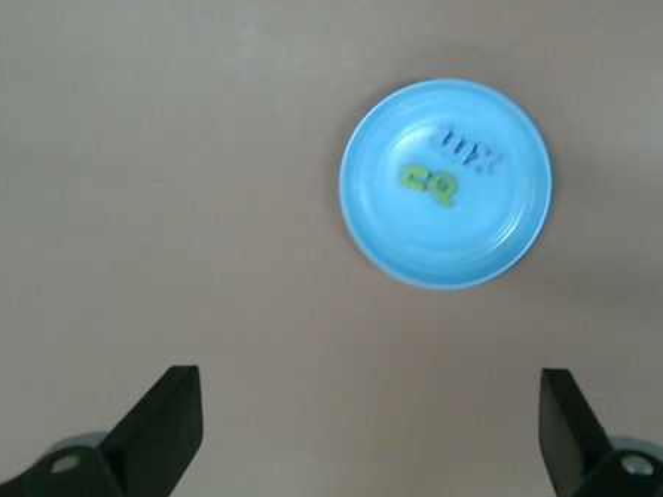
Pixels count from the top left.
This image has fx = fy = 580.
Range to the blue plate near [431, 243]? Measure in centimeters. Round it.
57

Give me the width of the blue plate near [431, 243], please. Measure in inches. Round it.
8

